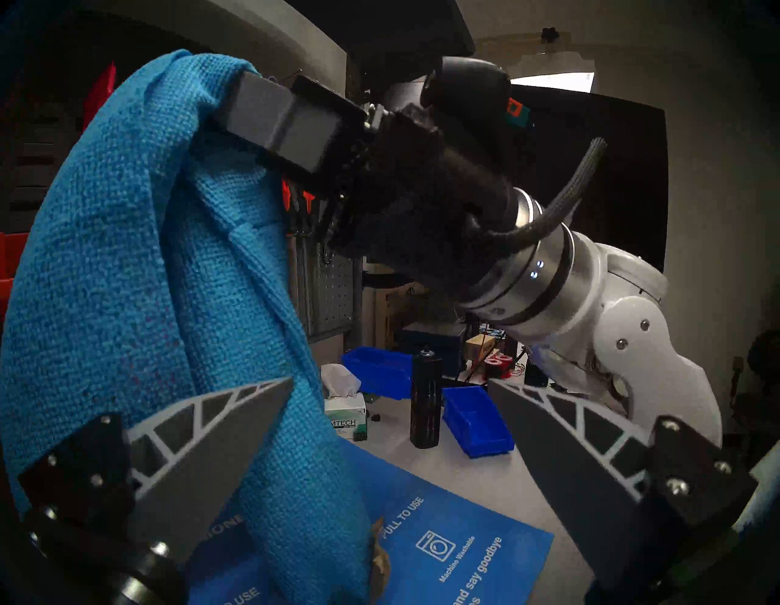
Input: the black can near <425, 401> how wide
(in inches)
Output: 2.6 in
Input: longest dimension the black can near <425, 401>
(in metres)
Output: 0.220 m
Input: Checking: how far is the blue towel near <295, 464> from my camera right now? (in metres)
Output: 0.107 m
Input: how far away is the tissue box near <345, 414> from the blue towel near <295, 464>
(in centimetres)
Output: 55.9 cm
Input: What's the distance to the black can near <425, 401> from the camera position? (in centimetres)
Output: 60.0 cm
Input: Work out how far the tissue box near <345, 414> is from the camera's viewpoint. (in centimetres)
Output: 63.2 cm
